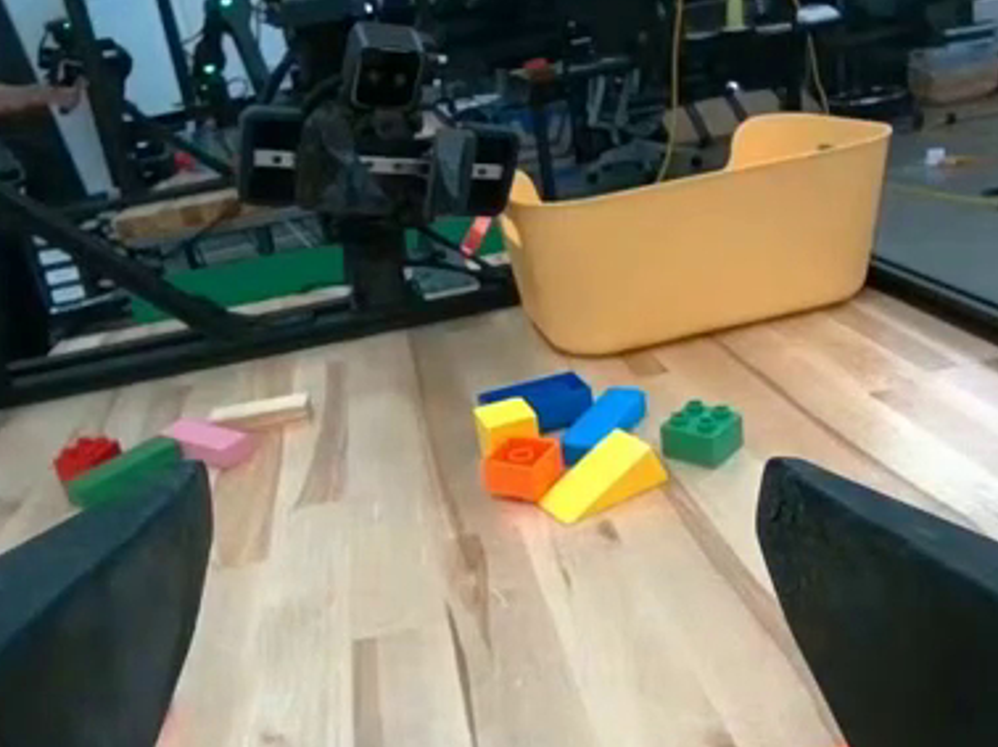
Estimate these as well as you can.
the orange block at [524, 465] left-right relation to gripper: right
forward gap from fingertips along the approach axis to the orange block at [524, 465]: 31 cm
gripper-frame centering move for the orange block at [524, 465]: right by 4 cm, then down by 16 cm
